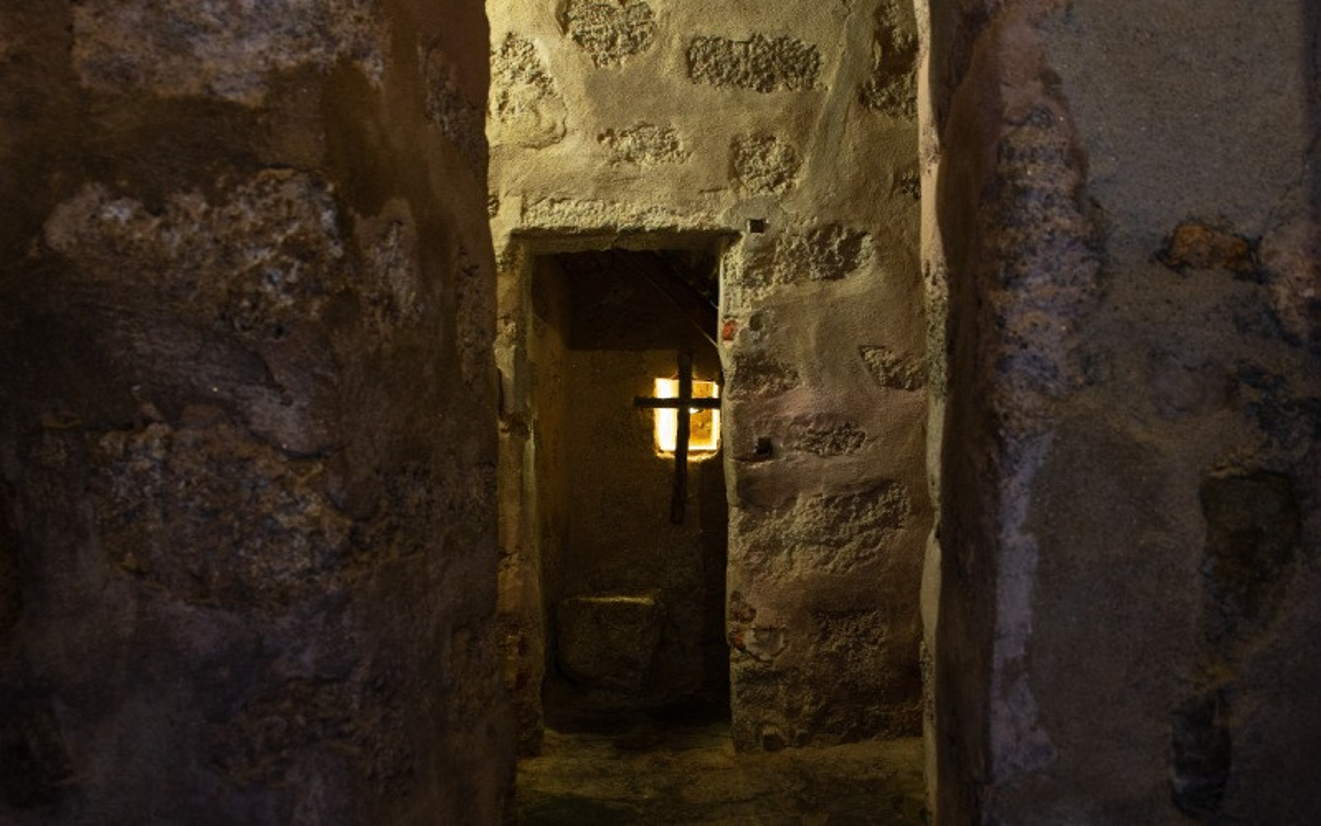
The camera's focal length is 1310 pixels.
In the real world, how wide is the stone doorway at pixel (611, 499) (m)? Number only. -> 0.85
Longest visible extent of the stone doorway at pixel (611, 499) (m)? Number only. -> 1.82
Find the depth of the stone doorway at pixel (611, 499). Answer in m. Number only. -> 5.15
